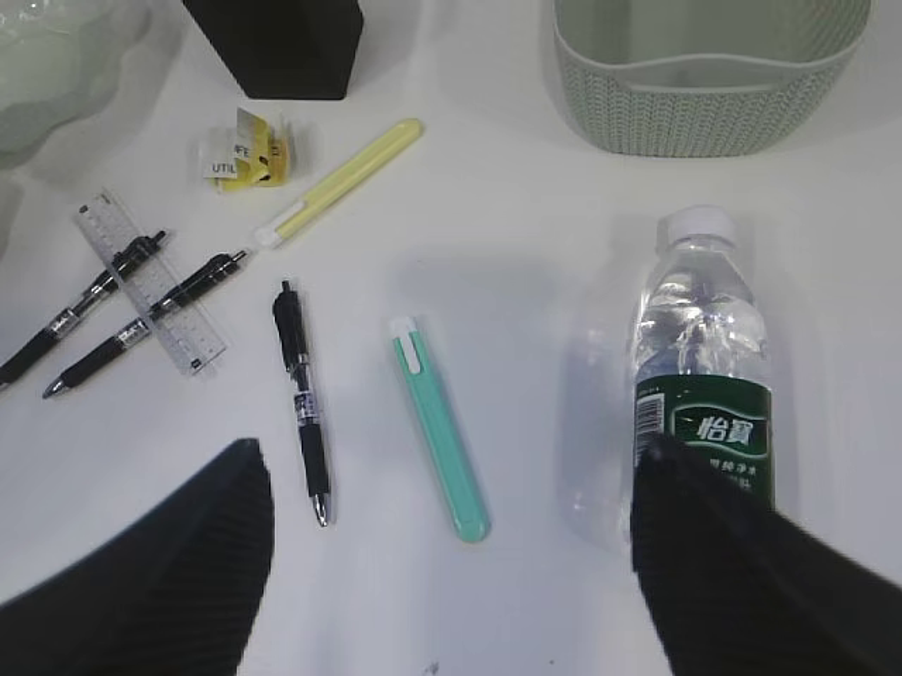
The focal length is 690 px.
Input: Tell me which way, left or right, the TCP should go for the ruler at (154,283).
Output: left
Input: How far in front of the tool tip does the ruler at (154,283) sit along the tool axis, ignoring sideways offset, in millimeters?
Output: 316mm
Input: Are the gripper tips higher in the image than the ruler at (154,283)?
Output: no
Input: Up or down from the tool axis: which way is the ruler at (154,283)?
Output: down
